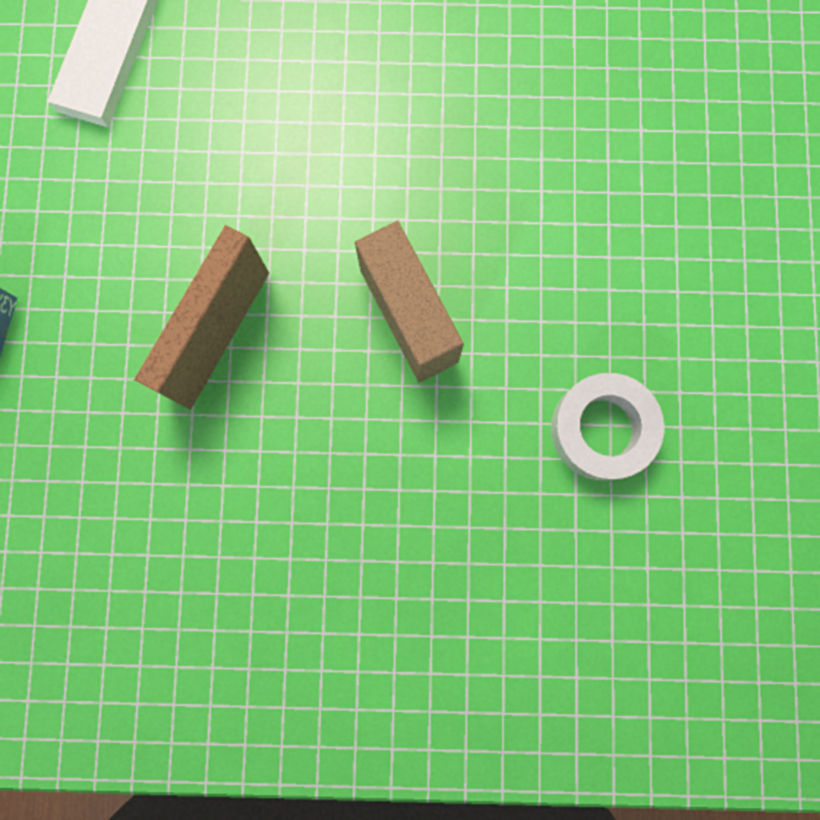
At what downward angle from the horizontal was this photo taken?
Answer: ~82°
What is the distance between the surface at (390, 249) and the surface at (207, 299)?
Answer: ~3.6 inches
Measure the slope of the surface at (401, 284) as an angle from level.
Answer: ~0°
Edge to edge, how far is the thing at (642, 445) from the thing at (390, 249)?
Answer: ~2.3 inches
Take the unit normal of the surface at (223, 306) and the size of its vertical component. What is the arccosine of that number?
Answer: ~90°
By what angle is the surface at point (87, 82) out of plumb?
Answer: ~90°
